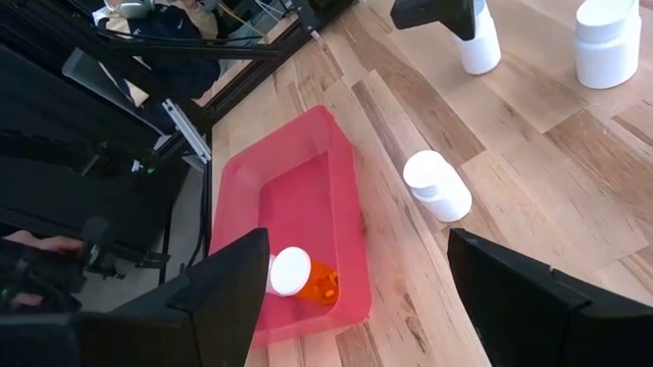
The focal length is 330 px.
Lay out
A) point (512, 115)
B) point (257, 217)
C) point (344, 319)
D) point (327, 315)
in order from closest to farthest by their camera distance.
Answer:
point (327, 315), point (344, 319), point (512, 115), point (257, 217)

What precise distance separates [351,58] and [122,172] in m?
0.625

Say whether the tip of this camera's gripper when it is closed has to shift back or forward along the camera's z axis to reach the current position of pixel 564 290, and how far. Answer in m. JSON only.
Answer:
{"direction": "back", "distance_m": 0.043}

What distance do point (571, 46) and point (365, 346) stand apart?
0.350 m

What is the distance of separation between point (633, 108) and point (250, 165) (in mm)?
427

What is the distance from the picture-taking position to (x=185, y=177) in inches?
109.97

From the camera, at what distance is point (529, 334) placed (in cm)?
7.0

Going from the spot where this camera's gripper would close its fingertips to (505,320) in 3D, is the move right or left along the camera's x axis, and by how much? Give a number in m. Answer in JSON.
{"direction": "right", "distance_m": 0.030}

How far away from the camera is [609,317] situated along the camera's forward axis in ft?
0.176

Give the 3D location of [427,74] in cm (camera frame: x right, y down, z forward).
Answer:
(12.1, -14.0, 42.1)

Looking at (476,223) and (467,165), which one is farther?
(467,165)

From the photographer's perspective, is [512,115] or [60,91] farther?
[60,91]

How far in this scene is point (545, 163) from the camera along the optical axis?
0.936 ft

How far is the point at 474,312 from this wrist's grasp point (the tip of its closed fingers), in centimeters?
3.8

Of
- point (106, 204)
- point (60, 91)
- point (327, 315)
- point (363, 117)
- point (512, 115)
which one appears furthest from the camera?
point (106, 204)

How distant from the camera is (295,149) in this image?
464mm

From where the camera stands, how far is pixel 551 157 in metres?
0.284

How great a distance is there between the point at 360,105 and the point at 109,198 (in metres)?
2.410

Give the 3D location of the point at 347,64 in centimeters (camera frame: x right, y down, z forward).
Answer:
(2.5, -19.6, 54.1)

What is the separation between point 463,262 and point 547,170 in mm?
239

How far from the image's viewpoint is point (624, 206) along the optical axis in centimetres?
23.9

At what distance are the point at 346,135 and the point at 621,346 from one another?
1.380 ft

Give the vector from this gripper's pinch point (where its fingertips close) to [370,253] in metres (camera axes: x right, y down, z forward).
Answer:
(0.030, 0.054, 0.239)

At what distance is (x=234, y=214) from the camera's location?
1.479 ft

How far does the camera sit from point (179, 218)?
2.511 meters

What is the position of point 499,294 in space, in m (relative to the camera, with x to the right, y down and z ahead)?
(0.040, 0.027, 0.080)

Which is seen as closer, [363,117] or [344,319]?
[344,319]
